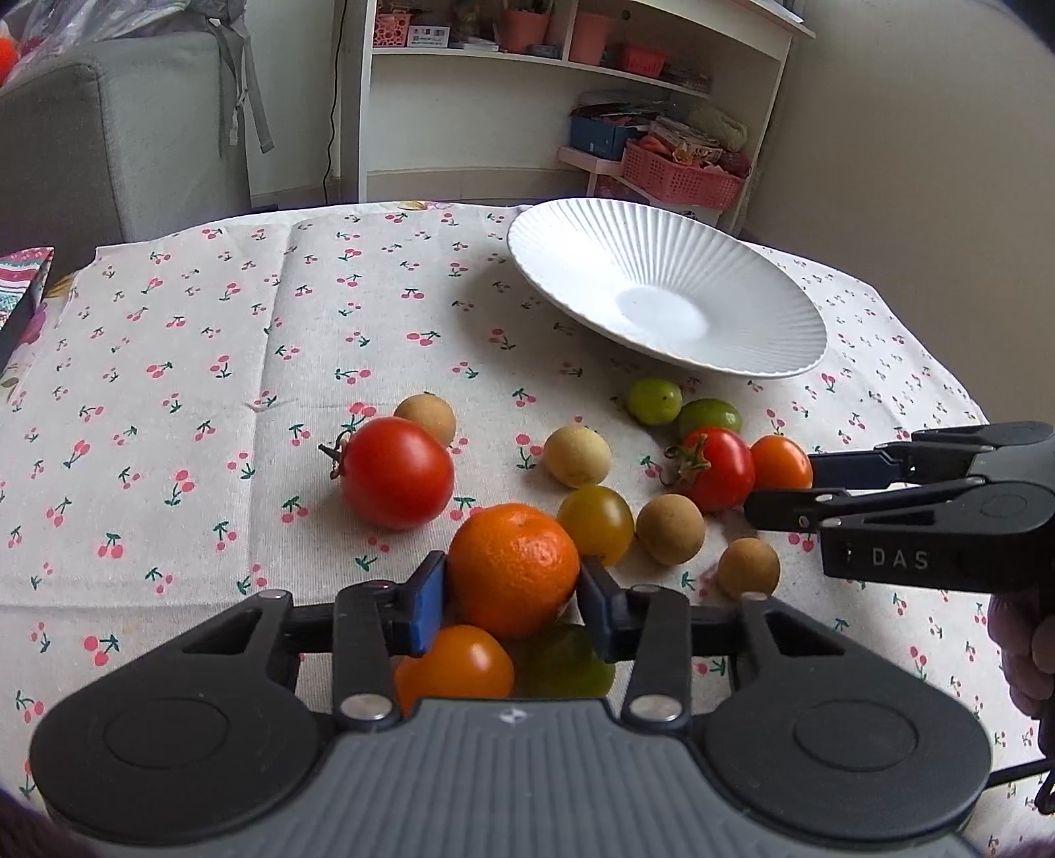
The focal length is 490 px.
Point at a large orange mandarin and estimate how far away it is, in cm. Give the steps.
Pixel: (511, 558)
Opposite edges: (452, 541), (568, 599)
Size in the image = sqrt((568 - 452)**2 + (599 - 541)**2) = 130 px
Physical size ~ 3.6 cm
Distance from the camera = focal length * physical size / size in the image = 490 * 3.6 / 130 = 13.6 cm
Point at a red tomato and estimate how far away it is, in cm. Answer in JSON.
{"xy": [716, 460], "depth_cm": 19.3}
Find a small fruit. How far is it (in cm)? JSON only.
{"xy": [672, 528], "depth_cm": 17.1}
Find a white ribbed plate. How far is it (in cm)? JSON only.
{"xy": [657, 281], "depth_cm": 32.7}
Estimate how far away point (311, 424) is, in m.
0.20
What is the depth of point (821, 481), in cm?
20.4
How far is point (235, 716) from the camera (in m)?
0.05
